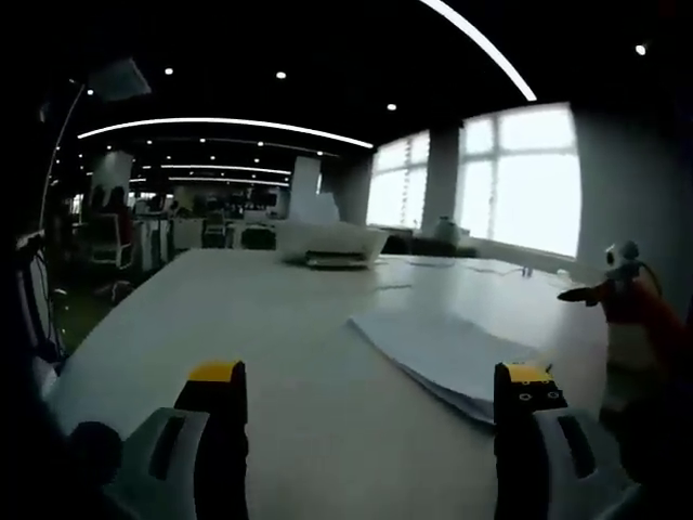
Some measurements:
The offset in depth of the spot at pixel x=480, y=177 relative to the white table near x=249, y=325 is 2.34 m.
Along the depth axis, the spot at pixel x=513, y=265 lies beyond the white printer near x=325, y=241 by 0.82 m.
The real-world distance between the white table near x=249, y=325 and the spot at pixel x=323, y=322 is approximately 0.12 m.
The photo places the spot at pixel x=260, y=215 at a depth of 3.57 m.
The distance from the camera to the spot at pixel x=363, y=173 comes out to 5.27 m.
The Euclidean distance from the white printer near x=325, y=241 to the spot at pixel x=513, y=265 measures 1.63 m.
